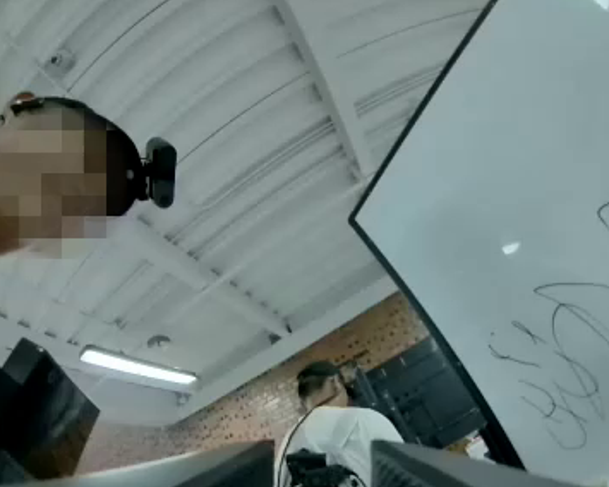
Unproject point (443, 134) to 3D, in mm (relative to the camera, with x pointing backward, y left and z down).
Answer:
(-493, -276, -235)

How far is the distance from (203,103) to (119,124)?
0.491 metres

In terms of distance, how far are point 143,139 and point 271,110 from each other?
30.88 inches

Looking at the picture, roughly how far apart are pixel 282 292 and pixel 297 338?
2.081 ft

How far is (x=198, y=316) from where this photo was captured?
2502 millimetres

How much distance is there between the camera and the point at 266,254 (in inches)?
93.09

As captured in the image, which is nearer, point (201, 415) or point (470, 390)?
point (470, 390)

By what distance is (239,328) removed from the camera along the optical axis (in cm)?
290.0

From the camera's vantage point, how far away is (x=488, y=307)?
0.359 m

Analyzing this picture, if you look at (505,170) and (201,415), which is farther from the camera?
(201,415)

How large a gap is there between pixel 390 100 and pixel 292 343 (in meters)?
2.624

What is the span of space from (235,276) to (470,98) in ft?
7.392

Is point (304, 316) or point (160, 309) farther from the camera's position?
point (304, 316)

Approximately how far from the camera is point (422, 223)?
506 millimetres

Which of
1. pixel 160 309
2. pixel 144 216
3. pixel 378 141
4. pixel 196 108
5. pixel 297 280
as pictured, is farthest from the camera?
pixel 297 280

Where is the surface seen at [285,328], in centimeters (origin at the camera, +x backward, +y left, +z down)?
(-303.5, 24.2, 102.8)

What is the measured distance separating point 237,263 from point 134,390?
7.940 feet

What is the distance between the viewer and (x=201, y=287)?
6.709ft

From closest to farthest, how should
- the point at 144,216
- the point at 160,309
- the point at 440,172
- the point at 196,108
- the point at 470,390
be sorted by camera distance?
the point at 470,390 → the point at 440,172 → the point at 196,108 → the point at 144,216 → the point at 160,309

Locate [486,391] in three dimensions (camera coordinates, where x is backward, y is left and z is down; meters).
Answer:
(-0.321, -0.307, 0.233)

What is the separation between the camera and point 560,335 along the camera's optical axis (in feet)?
0.835

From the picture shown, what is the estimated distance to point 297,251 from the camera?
2.472 metres

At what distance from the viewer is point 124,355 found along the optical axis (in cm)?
184.8
